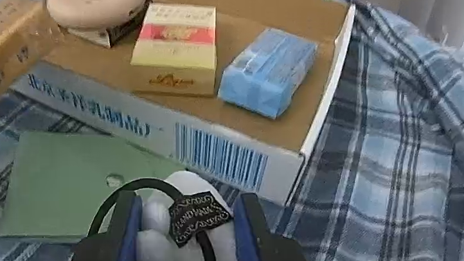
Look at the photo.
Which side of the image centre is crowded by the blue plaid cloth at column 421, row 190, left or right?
right
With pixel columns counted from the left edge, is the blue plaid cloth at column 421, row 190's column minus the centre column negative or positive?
positive
